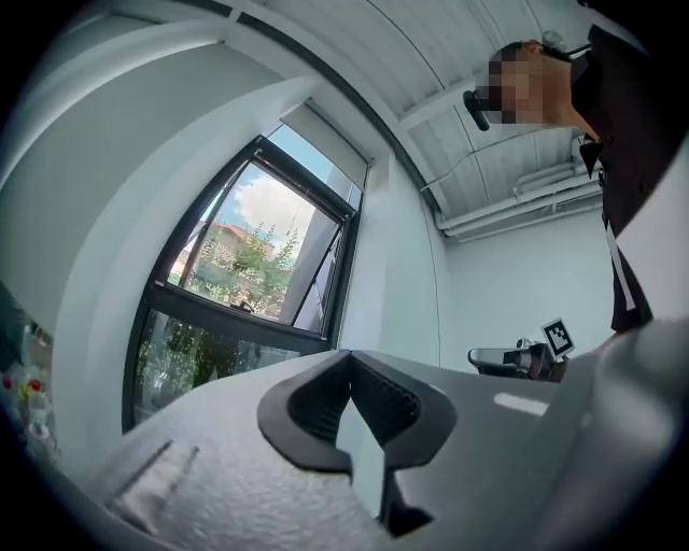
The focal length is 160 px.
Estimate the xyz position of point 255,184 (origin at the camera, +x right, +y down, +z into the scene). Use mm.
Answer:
(-440, -452, 705)

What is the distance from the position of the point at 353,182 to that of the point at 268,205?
22.24 inches

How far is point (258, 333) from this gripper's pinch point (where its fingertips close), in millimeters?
530

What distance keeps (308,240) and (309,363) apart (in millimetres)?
894

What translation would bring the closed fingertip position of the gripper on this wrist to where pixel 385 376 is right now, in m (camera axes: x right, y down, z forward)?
(0.013, -0.002, -0.038)

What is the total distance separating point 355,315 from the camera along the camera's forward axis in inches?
27.62

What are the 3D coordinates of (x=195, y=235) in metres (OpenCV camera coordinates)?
(-0.612, -0.161, 0.529)

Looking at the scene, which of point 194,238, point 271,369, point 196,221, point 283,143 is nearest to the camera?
point 271,369

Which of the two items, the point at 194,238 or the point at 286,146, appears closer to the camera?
the point at 194,238

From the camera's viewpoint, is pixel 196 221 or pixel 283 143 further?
pixel 283 143

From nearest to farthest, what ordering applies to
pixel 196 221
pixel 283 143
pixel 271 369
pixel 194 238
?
pixel 271 369
pixel 196 221
pixel 194 238
pixel 283 143

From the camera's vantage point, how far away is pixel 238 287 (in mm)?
675

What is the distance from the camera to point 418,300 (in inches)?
34.05

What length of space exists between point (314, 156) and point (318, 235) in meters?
0.497

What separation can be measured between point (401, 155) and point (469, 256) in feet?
4.415

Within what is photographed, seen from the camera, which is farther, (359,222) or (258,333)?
(359,222)

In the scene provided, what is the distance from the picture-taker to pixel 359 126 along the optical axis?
3.152 ft

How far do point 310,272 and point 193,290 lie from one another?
23.45 inches

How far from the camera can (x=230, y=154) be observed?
0.451 m

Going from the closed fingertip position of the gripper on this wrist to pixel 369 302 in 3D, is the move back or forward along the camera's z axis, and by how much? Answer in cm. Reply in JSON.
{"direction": "forward", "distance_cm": 56.6}

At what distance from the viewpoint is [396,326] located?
660 millimetres

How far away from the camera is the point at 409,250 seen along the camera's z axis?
0.907 meters

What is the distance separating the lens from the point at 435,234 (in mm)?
1541

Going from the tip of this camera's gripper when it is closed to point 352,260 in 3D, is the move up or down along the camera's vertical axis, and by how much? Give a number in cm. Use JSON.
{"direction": "up", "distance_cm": 12.2}

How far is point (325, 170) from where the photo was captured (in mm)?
909

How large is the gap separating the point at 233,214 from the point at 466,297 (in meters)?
2.068

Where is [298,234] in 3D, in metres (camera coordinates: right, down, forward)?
(-0.247, -0.223, 0.880)
